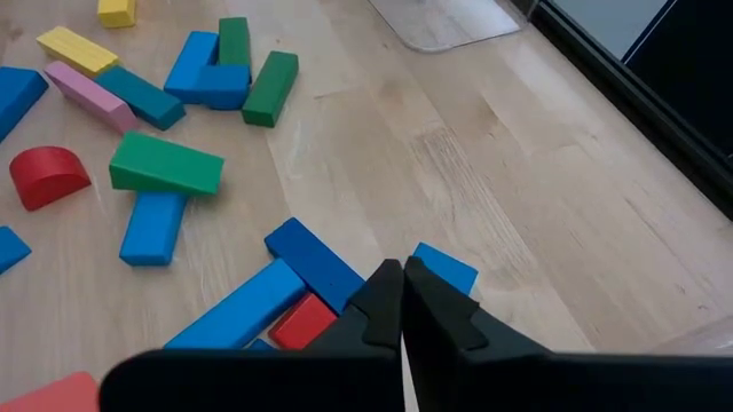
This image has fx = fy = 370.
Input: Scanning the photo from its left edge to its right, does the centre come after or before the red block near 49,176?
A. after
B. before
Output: A
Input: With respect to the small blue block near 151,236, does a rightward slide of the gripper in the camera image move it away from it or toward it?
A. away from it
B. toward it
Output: A
